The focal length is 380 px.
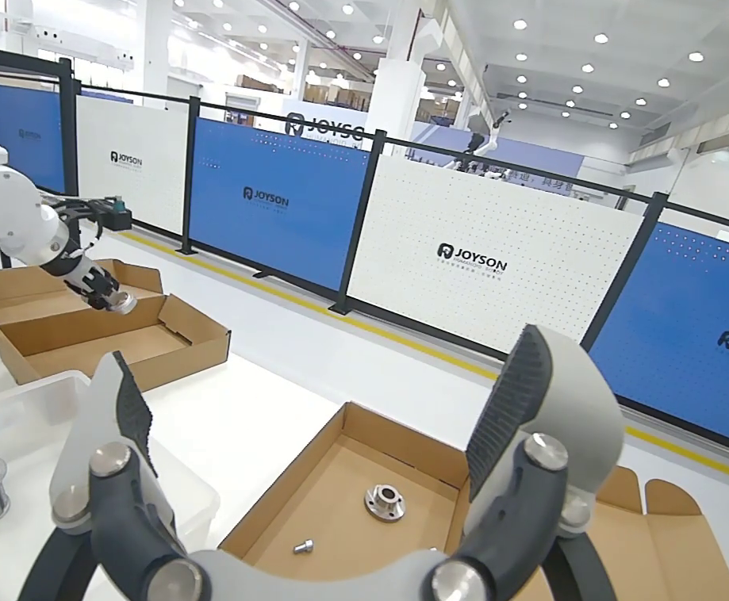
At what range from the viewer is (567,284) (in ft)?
4.534

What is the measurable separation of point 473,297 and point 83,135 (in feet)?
7.599

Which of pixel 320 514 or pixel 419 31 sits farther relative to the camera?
pixel 419 31

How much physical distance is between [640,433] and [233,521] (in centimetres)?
183.6

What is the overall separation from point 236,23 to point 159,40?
4.794 feet

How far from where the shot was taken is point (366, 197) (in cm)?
156.5

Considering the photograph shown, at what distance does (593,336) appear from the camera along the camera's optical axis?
139.6 cm

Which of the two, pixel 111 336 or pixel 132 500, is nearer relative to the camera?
pixel 132 500

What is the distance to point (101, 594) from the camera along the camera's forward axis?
0.323 meters

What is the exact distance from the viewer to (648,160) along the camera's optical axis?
5.394 m

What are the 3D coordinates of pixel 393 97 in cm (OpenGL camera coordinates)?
(26.2, 197.6, -372.1)

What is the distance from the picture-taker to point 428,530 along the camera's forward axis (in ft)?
1.543

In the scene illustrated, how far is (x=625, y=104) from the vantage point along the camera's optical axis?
5449mm

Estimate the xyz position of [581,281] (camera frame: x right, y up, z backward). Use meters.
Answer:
(0.746, 0.064, -1.363)

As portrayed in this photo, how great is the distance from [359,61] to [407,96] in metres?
2.349

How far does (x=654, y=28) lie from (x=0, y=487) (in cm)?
520.2

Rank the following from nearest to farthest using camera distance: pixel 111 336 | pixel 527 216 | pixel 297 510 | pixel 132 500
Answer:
1. pixel 132 500
2. pixel 297 510
3. pixel 111 336
4. pixel 527 216

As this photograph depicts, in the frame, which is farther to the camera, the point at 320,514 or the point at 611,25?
the point at 611,25

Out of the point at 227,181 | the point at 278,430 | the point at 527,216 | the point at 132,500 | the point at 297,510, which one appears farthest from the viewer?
the point at 227,181

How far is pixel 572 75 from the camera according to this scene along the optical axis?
5009mm

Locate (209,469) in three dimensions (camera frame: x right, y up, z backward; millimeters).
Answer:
(-205, -223, -484)

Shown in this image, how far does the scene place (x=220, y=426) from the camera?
560 mm

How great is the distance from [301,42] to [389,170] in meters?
4.823
